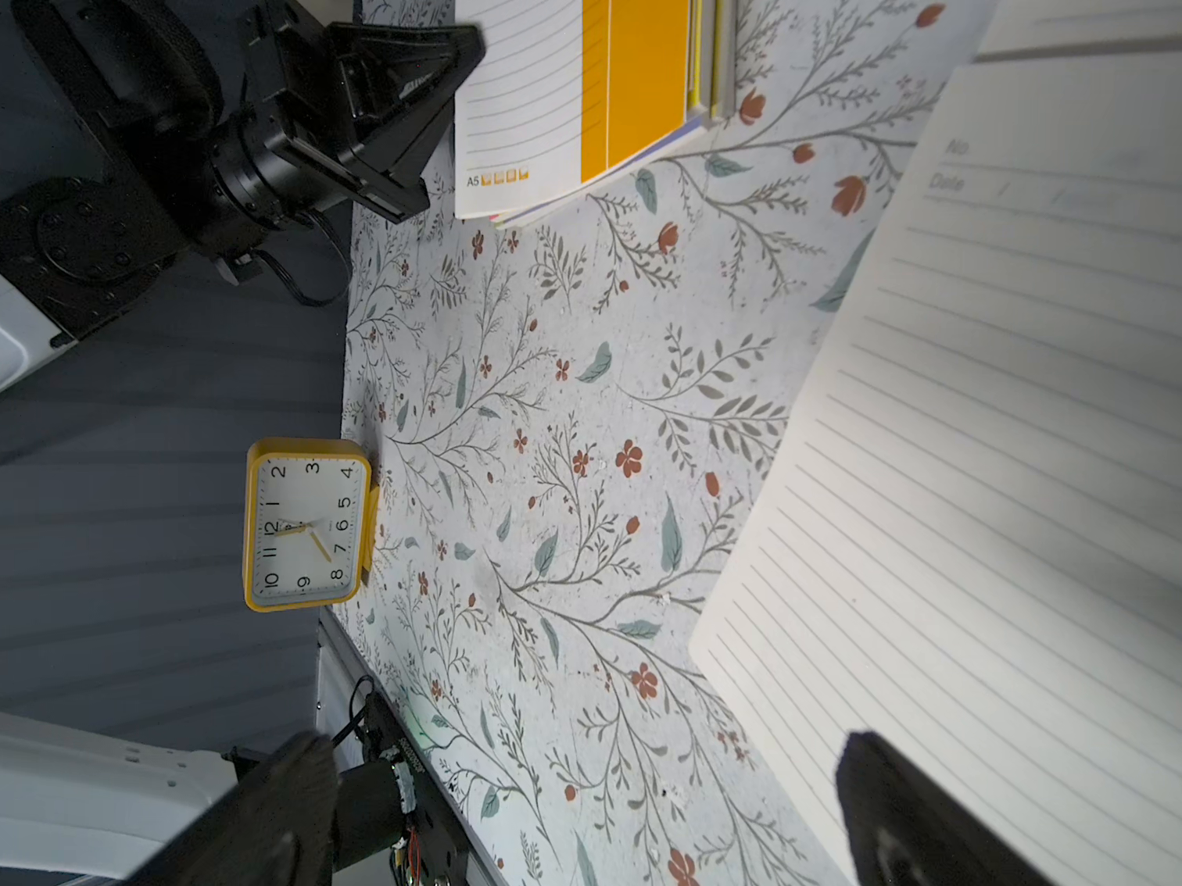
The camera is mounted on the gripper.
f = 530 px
Poking the lined page at <1044, 568> so it drifts away from the yellow clock at <309, 493>: right or left side, as the camera sees it?
left

To guard the lined page at <1044, 568> against a sideways collision with the yellow clock at <309, 493>, on which side of the lined page at <1044, 568> should a bumper go, left or right?
left

Towing the notebook at <601, 83> and the yellow clock at <309, 493> away from the lens together, is the notebook at <601, 83> the trailing one?
yes

If a printer prints this photo starting from its top edge, which of the notebook at <601, 83> or the lined page at <1044, 568> gets printed first?
the notebook

